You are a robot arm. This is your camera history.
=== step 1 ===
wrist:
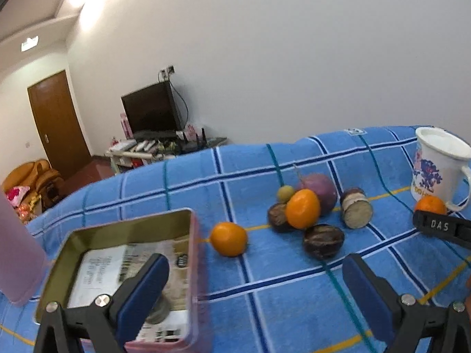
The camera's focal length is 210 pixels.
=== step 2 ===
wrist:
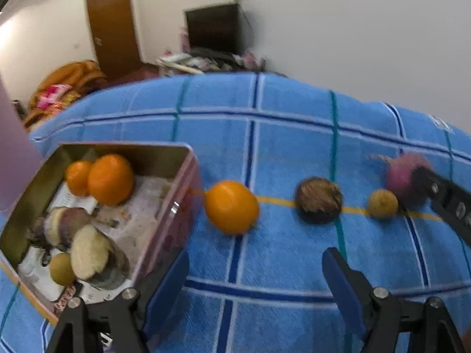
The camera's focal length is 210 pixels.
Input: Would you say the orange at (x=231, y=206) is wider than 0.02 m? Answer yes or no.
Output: Yes.
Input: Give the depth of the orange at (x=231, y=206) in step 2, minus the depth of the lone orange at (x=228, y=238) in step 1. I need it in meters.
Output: -0.071 m.
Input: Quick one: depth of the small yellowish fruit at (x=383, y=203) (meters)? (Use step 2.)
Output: 0.150 m.
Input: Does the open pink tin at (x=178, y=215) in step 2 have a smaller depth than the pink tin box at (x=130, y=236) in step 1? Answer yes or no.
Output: Yes.
